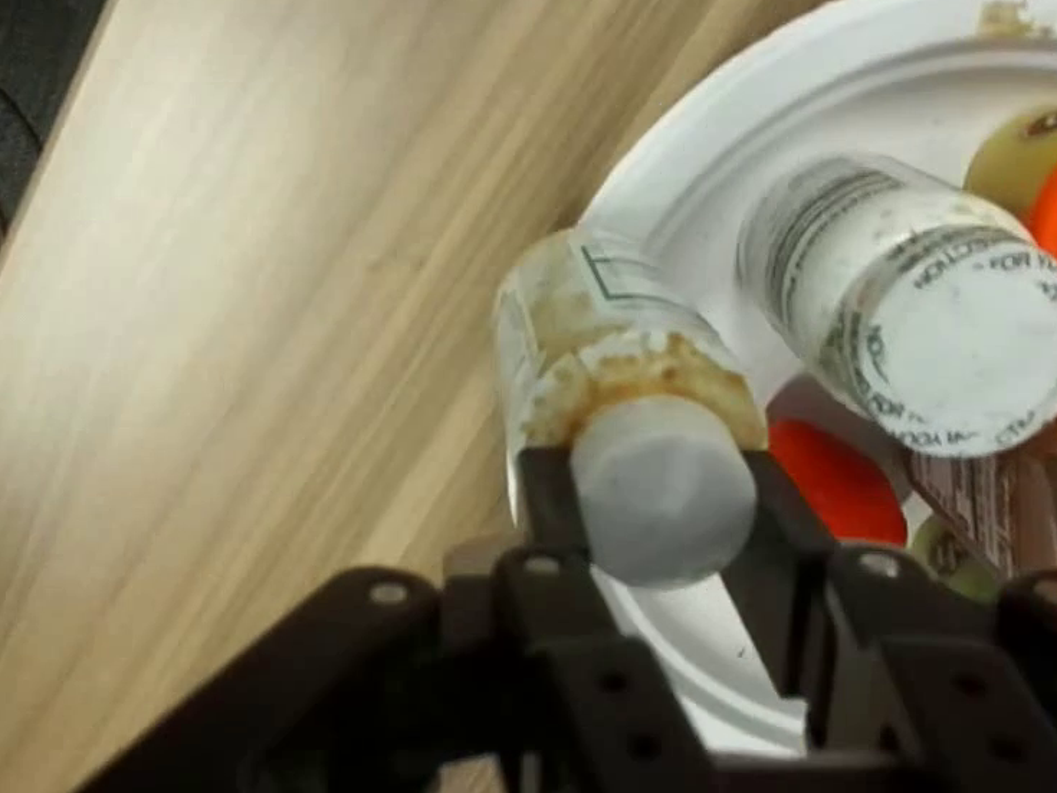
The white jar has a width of 4.4 cm.
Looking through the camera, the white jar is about 17.9 cm away.
